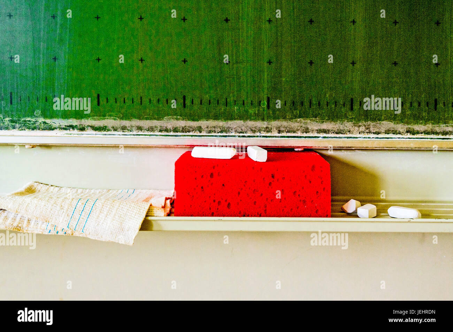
Question: From the camera's point of view, how much farther is the point at [304, 14] than the red sponge at [253, 186], in m? Digits only.
Answer: 0.065

Question: Looking at this photo, what's the depth of the white chalk stick at [213, 152], in m? Digits only.
Answer: 0.386

Question: Along the viewing direction, how far away is the point at [375, 69], in m? Digits only.
Answer: 0.440

Question: What distance is the point at [445, 192] from the camera at, in m? Digits only.
Answer: 0.461

Question: please estimate depth for the point at [108, 205]
(in m) Digits only.
Answer: 0.378

Question: The white chalk stick at [213, 152] from the red sponge at [253, 186], distance, in m? Digits only.
Answer: 0.061

